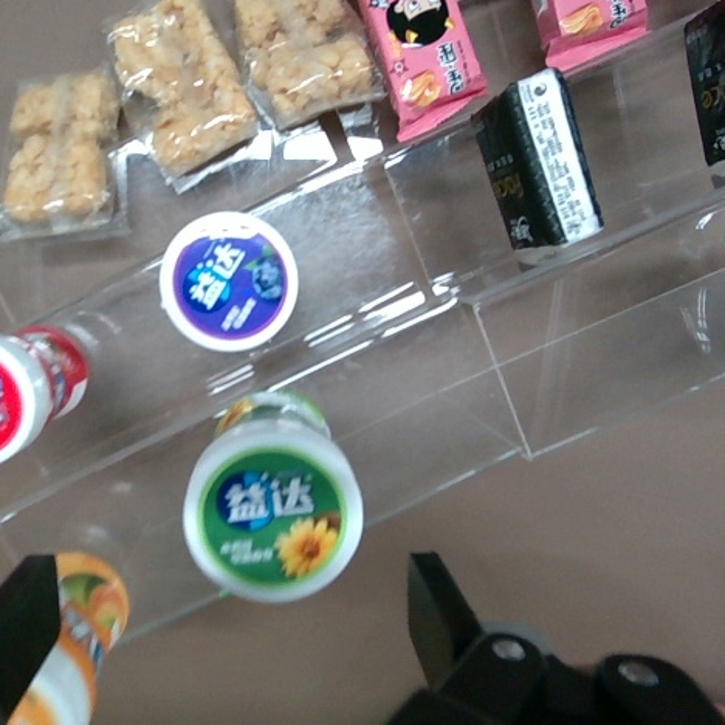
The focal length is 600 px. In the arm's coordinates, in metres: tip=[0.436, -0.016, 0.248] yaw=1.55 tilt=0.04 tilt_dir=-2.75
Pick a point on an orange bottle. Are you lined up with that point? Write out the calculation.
Orange bottle: pixel (72, 640)
Spot straight below the gripper: (246, 521)
Offset right in the image ~ -0.066 m
Offset up in the image ~ -0.053 m
Image right, in the arm's axes = (cos(yaw), sin(yaw)) = (cos(1.55), sin(1.55)) = (0.021, 1.000)
Image up, in the arm's axes = (-sin(yaw), cos(yaw)) = (-1.000, 0.021)
Move = offset right * image right + offset up * image up = -0.066 * (0.021, 1.000) + (-0.053) * (-1.000, 0.021) = (0.052, -0.067) m
New position = tip + move = (0.436, -0.016) + (0.052, -0.067) = (0.488, -0.083) m
Distance to move = sqrt(0.052**2 + (-0.067)**2) = 0.085 m
Lined up (within 0.02 m)? 0.085 >= 0.02, so no
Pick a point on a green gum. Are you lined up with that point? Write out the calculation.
Green gum: pixel (273, 511)
Spot straight below the gripper: (246, 521)
Offset right in the image ~ 0.009 m
Offset up in the image ~ 0.003 m
Image right, in the arm's axes = (cos(yaw), sin(yaw)) = (cos(1.55), sin(1.55)) = (0.021, 1.000)
Image up, in the arm's axes = (-sin(yaw), cos(yaw)) = (-1.000, 0.021)
Move = offset right * image right + offset up * image up = 0.009 * (0.021, 1.000) + 0.003 * (-1.000, 0.021) = (-0.003, 0.009) m
New position = tip + move = (0.436, -0.016) + (-0.003, 0.009) = (0.433, -0.007) m
Distance to move = sqrt((-0.003)**2 + 0.009**2) = 0.009 m
Lined up (within 0.02 m)? 0.009 < 0.02, so yes
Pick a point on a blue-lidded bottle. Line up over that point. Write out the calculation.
Blue-lidded bottle: pixel (228, 282)
Spot straight below the gripper: (246, 521)
Offset right in the image ~ -0.009 m
Offset up in the image ~ 0.074 m
Image right, in the arm's axes = (cos(yaw), sin(yaw)) = (cos(1.55), sin(1.55)) = (0.021, 1.000)
Image up, in the arm's axes = (-sin(yaw), cos(yaw)) = (-1.000, 0.021)
Move = offset right * image right + offset up * image up = -0.009 * (0.021, 1.000) + 0.074 * (-1.000, 0.021) = (-0.074, -0.007) m
New position = tip + move = (0.436, -0.016) + (-0.074, -0.007) = (0.362, -0.023) m
Distance to move = sqrt((-0.074)**2 + (-0.007)**2) = 0.074 m
Already lined up (within 0.02 m)? 0.074 >= 0.02, so no
